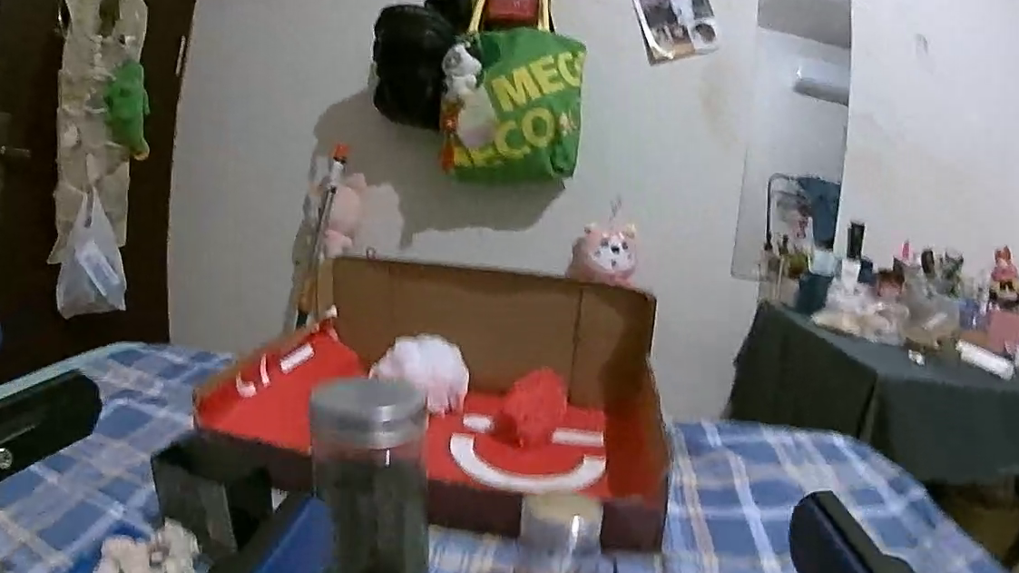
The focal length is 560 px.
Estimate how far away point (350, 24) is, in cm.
132.7
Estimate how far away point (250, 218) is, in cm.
146.5
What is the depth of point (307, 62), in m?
1.35
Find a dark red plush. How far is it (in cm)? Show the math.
Position in the image: (534, 409)
Opposite edges: (519, 446), (548, 369)
Size in the image = sqrt((548 - 519)^2 + (446 - 369)^2) = 82 px
Real size ≈ 7.8 cm
Depth = focal length * real size / size in the image = 560 * 7.8 / 82 = 53.3 cm
